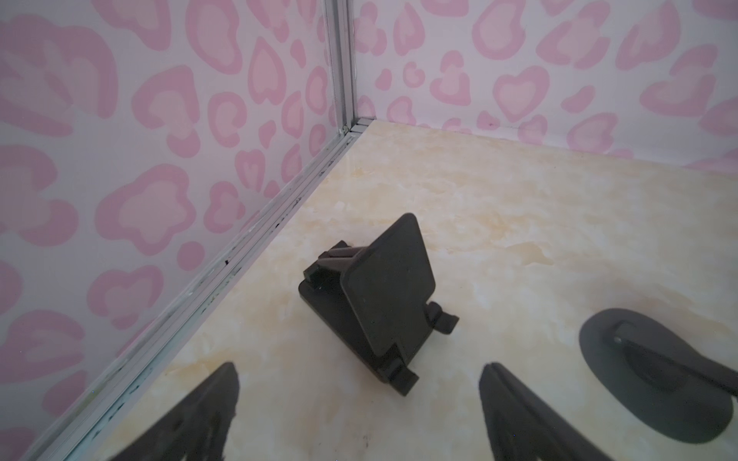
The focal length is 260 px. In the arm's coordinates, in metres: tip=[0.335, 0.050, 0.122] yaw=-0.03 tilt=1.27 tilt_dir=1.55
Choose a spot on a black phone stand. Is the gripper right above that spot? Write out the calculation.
Black phone stand: at (367, 289)
Where the gripper would land: (363, 441)
Gap right in the image ≈ 0.005 m
Gap up in the image ≈ 0.055 m
Image right, in the arm's axes = (cos(yaw), sin(yaw)) = (cos(-0.03), sin(-0.03)) = (1.000, -0.030)
Image up, in the arm's axes = (-sin(yaw), cos(yaw)) = (0.030, 1.000)
Move = gap right · image right + gap up · image up = 0.005 · (1.000, -0.030) + 0.055 · (0.030, 1.000) = (0.007, 0.055) m
Goal = tip + move = (0.335, 0.050) + (0.007, 0.055) = (0.342, 0.105) m
Distance to move = √(0.007² + 0.055²) = 0.055 m
Lined up (within 0.02 m)? 0.055 ≥ 0.02, so no
